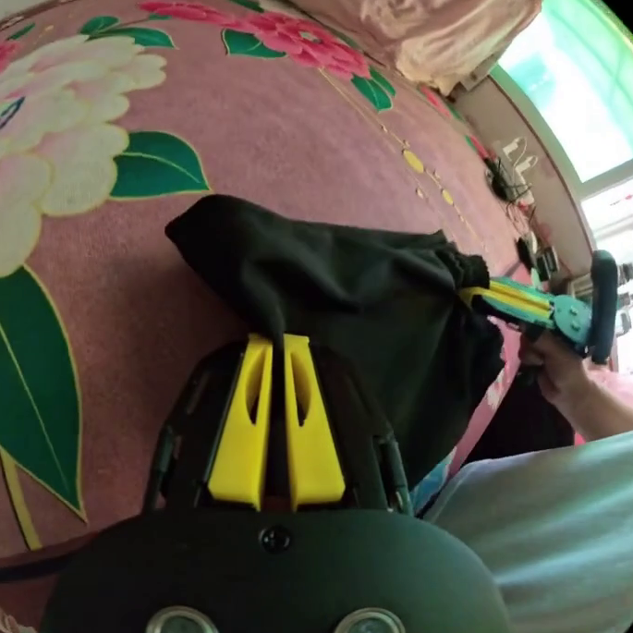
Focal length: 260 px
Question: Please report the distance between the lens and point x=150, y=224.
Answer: About 8.0 inches

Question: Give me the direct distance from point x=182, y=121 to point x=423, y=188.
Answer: About 17.0 inches

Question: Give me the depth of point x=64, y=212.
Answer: About 6.4 inches

